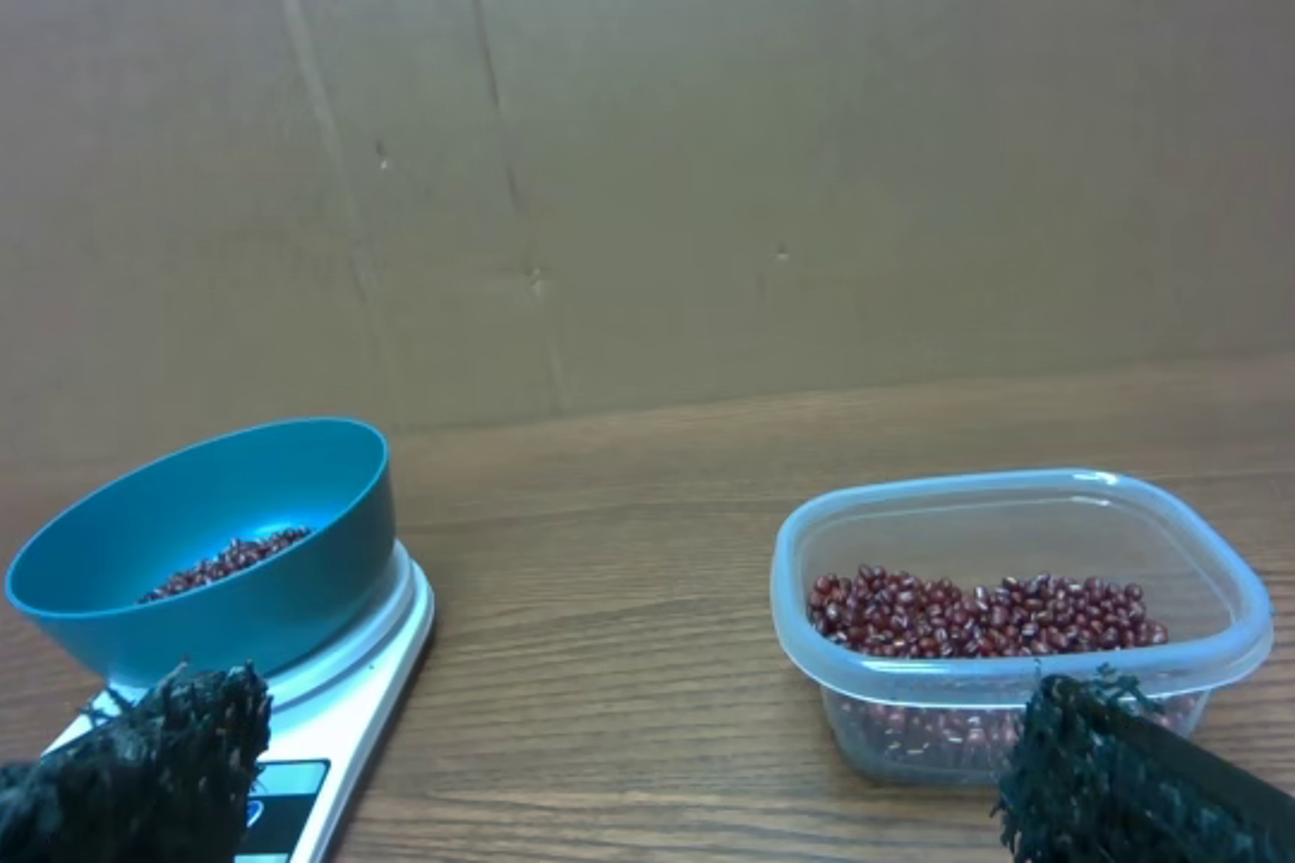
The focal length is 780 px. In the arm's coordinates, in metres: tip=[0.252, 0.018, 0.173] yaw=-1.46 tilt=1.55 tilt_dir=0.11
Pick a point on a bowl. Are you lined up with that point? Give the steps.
Bowl: pixel (212, 557)
Where the gripper would land if it went straight down: below the picture
Gap right in the picture ≈ -0.270 m
Gap up in the picture ≈ 0.287 m
Picture right, in the arm's axes = (cos(yaw), sin(yaw)) = (cos(-1.46), sin(-1.46)) = (0.111, -0.994)
Picture up, in the arm's axes = (-sin(yaw), cos(yaw)) = (0.994, 0.111)
Move = gap right × picture right + gap up × picture up = -0.270 × (0.111, -0.994) + 0.287 × (0.994, 0.111) = (0.255, 0.300) m
Target = tip + move = (0.252, 0.018) + (0.255, 0.300) = (0.507, 0.318) m
Length of the move = √(0.255² + 0.300²) = 0.394 m
Lined up (within 0.02 m)? 0.394 ≥ 0.02, so no
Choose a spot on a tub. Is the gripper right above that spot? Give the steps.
Tub: pixel (1015, 617)
Where the gripper would land if it went straight down: below the picture
Gap right in the picture ≈ 0.129 m
Gap up in the picture ≈ 0.186 m
Picture right, in the arm's axes = (cos(yaw), sin(yaw)) = (cos(-1.46), sin(-1.46)) = (0.111, -0.994)
Picture up, in the arm's axes = (-sin(yaw), cos(yaw)) = (0.994, 0.111)
Move = gap right × picture right + gap up × picture up = 0.129 × (0.111, -0.994) + 0.186 × (0.994, 0.111) = (0.199, -0.108) m
Target = tip + move = (0.252, 0.018) + (0.199, -0.108) = (0.451, -0.090) m
Length of the move = √(0.199² + (-0.108)²) = 0.226 m
Lined up (within 0.02 m)? 0.226 ≥ 0.02, so no
